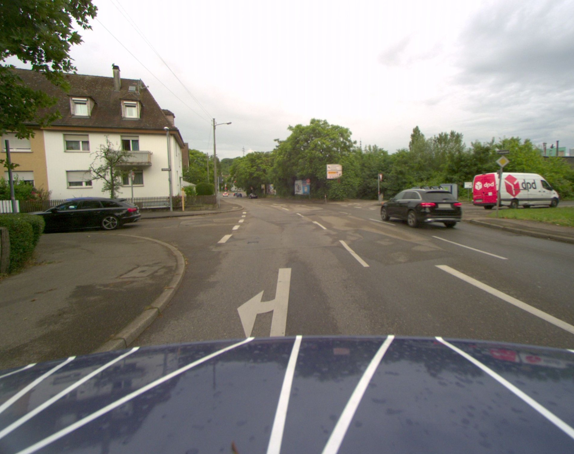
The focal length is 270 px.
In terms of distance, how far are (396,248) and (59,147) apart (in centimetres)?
2565

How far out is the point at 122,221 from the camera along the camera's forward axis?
12921 millimetres

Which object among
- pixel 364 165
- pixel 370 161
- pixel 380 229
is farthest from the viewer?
pixel 364 165

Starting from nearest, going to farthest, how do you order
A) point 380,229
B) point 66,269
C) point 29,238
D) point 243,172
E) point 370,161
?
point 29,238, point 66,269, point 380,229, point 370,161, point 243,172

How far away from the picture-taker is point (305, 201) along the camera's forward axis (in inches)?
1557

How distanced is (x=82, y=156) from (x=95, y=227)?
526 inches

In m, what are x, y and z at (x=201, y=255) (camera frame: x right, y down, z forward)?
(-2.38, 0.78, 7.92)

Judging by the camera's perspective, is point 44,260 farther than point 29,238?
Yes

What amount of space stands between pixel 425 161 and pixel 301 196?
64.7 ft

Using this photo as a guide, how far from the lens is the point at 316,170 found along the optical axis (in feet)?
118

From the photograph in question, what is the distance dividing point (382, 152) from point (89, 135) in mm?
40002

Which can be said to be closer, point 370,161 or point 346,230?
point 346,230

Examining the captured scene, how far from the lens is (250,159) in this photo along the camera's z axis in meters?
69.6

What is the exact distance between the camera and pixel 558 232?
8.93 m

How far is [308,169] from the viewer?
3667 centimetres

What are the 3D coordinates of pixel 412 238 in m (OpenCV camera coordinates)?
(4.39, 0.38, 9.30)

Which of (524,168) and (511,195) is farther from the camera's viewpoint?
(524,168)

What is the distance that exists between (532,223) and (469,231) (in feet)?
11.1

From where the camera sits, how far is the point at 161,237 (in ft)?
36.9

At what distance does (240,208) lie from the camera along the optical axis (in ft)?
85.2

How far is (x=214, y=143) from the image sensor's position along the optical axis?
30.8 m

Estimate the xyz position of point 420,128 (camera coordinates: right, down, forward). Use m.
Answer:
(26.67, -19.53, 51.13)

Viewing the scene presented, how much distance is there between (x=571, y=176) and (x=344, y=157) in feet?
91.2
